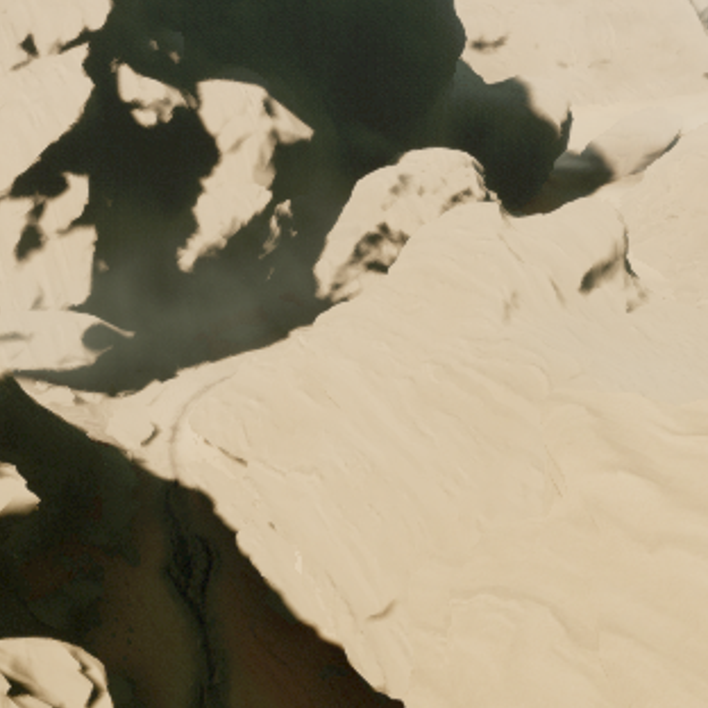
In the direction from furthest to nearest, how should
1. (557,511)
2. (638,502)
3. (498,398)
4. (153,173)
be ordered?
(153,173) → (498,398) → (557,511) → (638,502)

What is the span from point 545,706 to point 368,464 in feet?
78.6

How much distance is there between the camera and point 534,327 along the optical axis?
4021cm

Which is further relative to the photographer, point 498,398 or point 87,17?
point 87,17

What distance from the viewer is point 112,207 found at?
5308 centimetres

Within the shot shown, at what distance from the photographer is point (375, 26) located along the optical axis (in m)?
75.5

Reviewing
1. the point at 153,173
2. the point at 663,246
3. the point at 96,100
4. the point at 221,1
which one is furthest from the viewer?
the point at 663,246

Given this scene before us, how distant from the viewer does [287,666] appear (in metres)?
33.9

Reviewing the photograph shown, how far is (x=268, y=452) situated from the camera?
40725 mm

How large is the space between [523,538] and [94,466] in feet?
95.9

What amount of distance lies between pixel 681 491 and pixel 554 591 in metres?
2.55

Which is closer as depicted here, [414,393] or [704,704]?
[704,704]

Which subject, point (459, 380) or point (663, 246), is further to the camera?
point (663, 246)

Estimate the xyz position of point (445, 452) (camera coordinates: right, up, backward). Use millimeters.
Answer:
(4164, -4771, -34473)

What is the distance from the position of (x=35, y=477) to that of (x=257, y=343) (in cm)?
3034

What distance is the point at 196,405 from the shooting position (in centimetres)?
5130

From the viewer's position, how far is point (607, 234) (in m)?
47.4

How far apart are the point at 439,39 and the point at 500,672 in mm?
75128

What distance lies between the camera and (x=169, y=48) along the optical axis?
5894 centimetres

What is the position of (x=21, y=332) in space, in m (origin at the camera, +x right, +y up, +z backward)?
(-23.54, 1.52, -49.88)

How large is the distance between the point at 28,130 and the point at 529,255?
33554 mm

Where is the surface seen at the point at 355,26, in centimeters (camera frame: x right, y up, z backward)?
(-60, 2954, -7574)

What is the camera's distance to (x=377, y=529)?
32.7m
